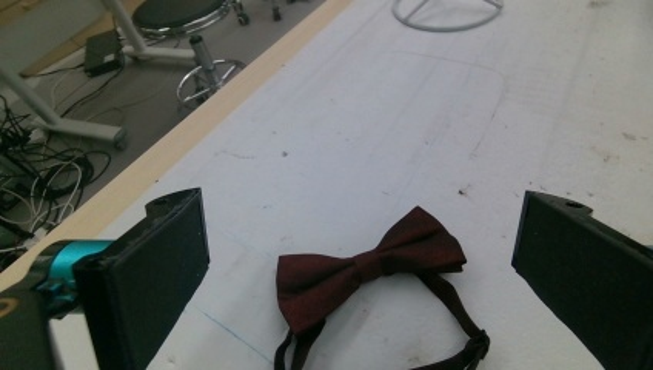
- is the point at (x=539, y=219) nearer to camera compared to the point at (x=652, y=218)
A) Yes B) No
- A) Yes
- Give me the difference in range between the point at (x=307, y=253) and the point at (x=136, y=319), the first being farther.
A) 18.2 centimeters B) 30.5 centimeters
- A) 18.2 centimeters
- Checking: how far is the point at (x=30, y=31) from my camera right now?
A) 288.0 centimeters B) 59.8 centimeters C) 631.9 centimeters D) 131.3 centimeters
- D) 131.3 centimeters
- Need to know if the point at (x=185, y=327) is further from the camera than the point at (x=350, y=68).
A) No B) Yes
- A) No
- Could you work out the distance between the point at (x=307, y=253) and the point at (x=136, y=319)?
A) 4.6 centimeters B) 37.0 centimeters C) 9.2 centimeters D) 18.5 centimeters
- D) 18.5 centimeters
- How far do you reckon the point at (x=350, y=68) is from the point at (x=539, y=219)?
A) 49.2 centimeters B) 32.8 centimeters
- B) 32.8 centimeters
